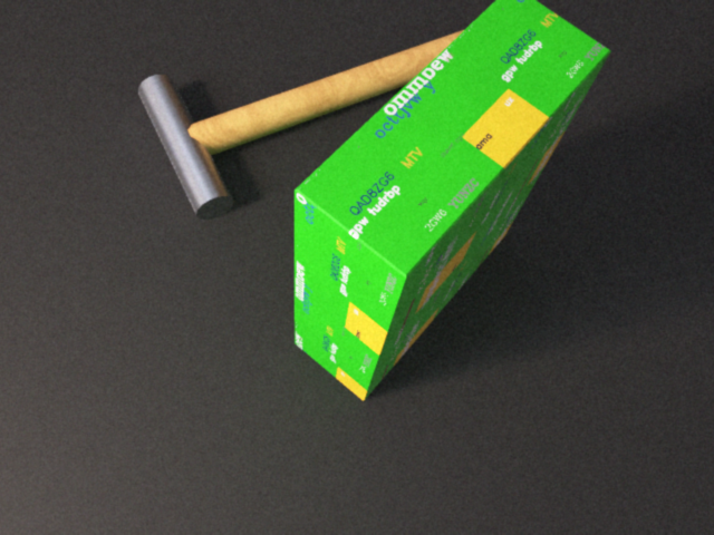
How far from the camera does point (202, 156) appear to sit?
0.504 m

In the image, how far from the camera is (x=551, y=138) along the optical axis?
378 mm

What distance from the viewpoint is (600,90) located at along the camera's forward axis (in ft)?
1.929

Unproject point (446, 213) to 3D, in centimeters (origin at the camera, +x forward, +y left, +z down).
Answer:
(30.0, -3.7, -2.2)

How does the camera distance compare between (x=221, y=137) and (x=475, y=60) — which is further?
(x=221, y=137)

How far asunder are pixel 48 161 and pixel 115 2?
0.495 feet

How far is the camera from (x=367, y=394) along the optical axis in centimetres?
45.9

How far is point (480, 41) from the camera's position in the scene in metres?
0.340

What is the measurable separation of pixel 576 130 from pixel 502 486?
0.928 feet

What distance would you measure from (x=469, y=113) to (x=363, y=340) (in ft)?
0.425

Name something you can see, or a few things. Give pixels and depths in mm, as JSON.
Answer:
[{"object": "hammer", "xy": [263, 117], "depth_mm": 523}, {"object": "box", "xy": [432, 186], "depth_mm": 305}]

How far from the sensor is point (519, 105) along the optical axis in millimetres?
326

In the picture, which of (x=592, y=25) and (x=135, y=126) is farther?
(x=592, y=25)

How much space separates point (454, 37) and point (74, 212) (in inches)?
12.18

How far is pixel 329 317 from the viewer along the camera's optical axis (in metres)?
0.390

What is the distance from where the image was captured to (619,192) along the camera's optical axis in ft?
1.800

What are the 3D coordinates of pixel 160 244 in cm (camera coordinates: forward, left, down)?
(50.2, 13.4, -1.6)

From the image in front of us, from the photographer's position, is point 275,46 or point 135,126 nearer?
point 135,126
